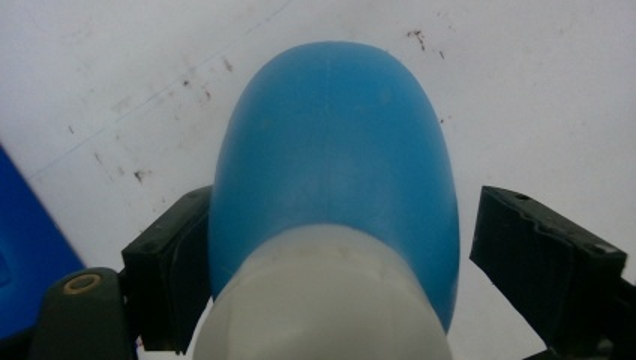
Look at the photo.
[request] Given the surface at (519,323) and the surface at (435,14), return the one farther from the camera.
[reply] The surface at (519,323) is further away.
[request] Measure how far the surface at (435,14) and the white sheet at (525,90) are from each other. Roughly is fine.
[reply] They're about 8 centimeters apart.
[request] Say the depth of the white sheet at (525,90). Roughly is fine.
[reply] Approximately 21 centimeters.
